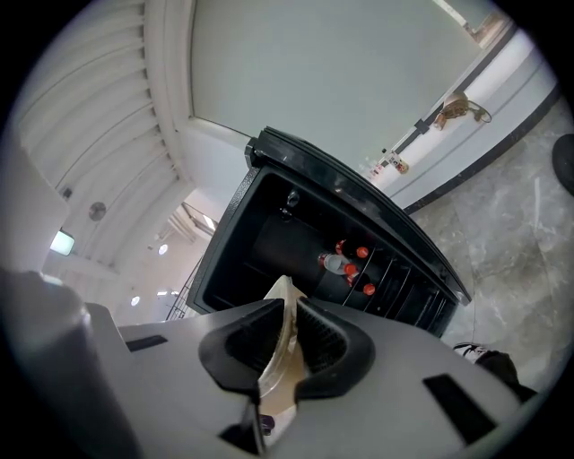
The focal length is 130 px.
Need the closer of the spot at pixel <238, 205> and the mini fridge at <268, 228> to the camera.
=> The spot at pixel <238, 205>.
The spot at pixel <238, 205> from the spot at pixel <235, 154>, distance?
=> Around 1482 mm.
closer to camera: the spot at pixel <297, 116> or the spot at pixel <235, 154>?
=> The spot at pixel <297, 116>.
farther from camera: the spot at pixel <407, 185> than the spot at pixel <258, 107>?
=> No.
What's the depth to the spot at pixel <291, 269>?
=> Around 617 mm.
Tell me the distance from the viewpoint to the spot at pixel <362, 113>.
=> Around 786 mm.
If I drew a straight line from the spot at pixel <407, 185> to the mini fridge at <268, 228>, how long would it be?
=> Around 1142 mm.
